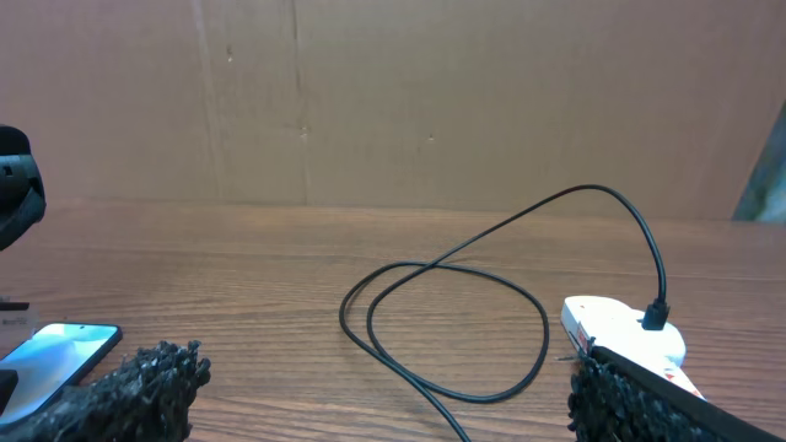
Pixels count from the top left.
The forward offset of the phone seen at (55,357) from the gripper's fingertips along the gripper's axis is 17.6 centimeters.
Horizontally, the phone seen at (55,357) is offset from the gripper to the left.
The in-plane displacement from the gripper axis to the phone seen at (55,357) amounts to 27.8 centimeters to the left and 16.9 centimeters down.
